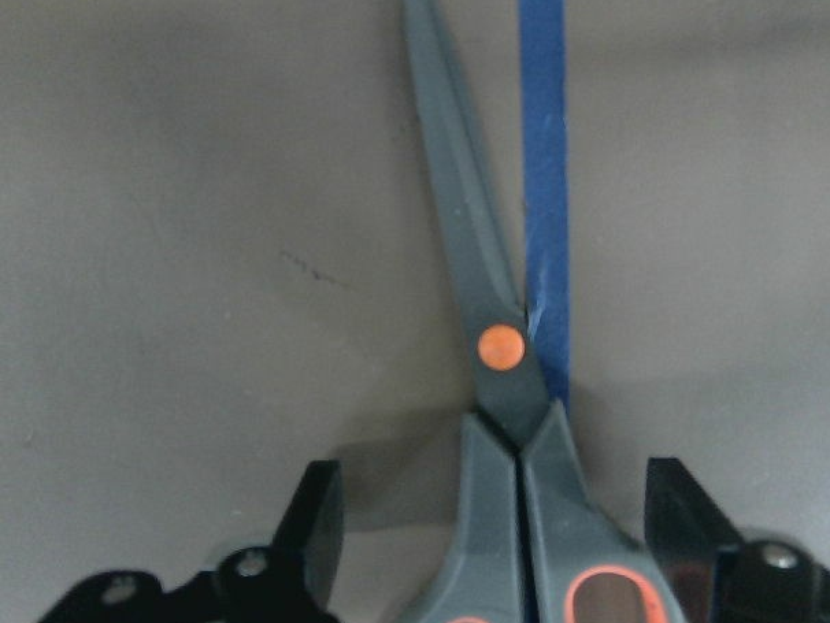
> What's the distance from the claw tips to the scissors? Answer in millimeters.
20 mm
